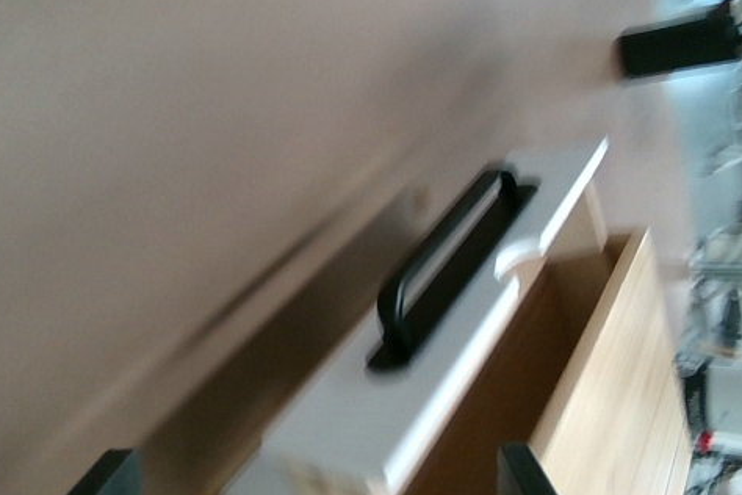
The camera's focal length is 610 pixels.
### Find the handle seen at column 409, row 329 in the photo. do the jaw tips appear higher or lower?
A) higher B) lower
B

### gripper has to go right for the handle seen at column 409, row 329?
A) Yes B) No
A

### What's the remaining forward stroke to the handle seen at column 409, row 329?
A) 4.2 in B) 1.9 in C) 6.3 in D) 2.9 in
C

